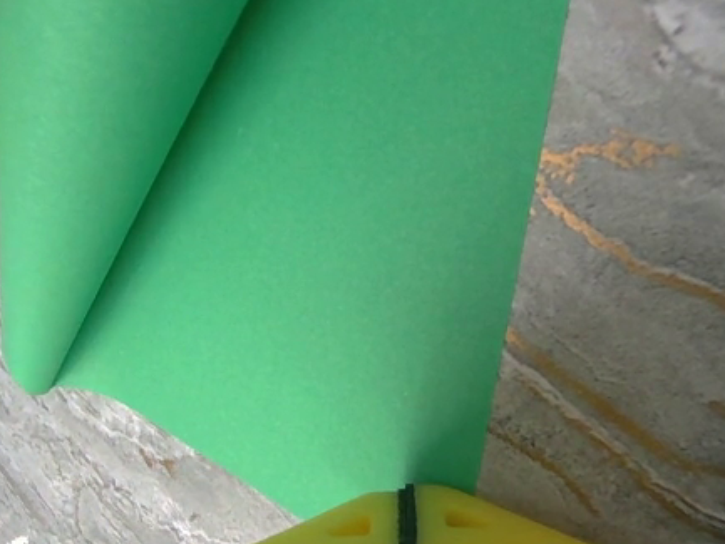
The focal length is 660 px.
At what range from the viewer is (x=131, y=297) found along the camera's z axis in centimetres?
11.9

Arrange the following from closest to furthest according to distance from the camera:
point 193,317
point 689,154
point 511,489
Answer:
1. point 689,154
2. point 511,489
3. point 193,317

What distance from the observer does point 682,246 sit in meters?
0.06

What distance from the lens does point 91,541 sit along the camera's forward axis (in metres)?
0.17

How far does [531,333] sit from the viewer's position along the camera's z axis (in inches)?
2.92

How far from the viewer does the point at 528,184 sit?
69mm

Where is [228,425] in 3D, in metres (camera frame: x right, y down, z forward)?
(-0.023, 0.027, 0.115)

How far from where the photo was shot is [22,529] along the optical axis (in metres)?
0.20

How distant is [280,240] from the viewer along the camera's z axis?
93mm

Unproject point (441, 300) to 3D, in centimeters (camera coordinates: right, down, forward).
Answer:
(1.0, 0.3, 8.0)

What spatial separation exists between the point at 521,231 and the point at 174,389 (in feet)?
0.25

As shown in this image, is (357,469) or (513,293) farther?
(357,469)

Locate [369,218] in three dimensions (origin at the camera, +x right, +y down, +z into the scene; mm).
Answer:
(1, -7, 82)

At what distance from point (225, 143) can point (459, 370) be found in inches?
1.77

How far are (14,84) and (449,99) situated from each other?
5.4 centimetres

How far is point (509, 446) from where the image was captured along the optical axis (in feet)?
0.27

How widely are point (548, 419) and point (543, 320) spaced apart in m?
0.01

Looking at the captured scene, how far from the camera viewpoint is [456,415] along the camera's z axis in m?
0.08

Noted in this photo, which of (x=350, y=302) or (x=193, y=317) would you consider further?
(x=193, y=317)

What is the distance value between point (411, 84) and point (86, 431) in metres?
0.12

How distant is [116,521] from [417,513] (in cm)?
10.5

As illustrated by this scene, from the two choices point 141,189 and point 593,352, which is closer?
point 593,352

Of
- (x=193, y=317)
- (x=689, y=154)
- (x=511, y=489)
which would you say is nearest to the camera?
(x=689, y=154)
